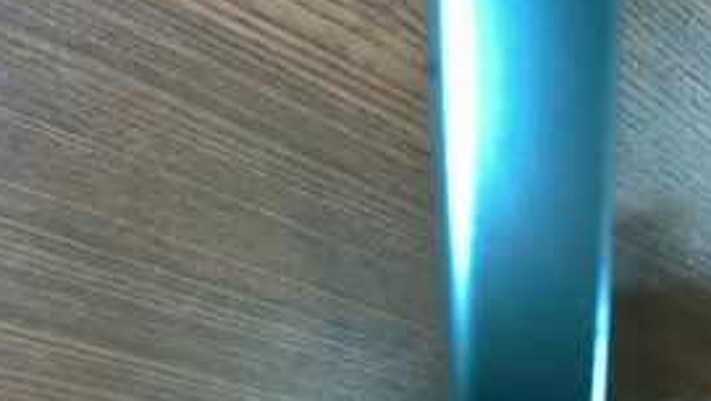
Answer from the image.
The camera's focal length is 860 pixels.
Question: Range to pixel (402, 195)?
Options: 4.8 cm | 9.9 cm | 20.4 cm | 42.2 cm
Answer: 20.4 cm

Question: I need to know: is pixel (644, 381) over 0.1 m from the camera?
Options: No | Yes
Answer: Yes

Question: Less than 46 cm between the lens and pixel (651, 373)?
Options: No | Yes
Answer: Yes

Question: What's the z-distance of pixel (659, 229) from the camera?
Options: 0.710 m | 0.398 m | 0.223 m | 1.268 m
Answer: 0.223 m

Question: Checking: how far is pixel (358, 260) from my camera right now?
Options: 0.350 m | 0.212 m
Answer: 0.212 m

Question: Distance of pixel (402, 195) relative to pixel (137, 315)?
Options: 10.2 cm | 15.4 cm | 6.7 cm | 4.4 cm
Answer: 6.7 cm

